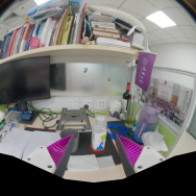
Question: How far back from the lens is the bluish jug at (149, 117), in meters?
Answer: 0.388m

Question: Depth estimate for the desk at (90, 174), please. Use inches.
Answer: 10.2in

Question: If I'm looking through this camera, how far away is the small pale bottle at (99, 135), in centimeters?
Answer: 35.6cm

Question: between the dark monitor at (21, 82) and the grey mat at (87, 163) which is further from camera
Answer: The dark monitor

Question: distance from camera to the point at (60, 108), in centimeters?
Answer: 70.9cm

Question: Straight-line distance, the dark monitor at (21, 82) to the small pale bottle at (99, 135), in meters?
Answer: 0.630m

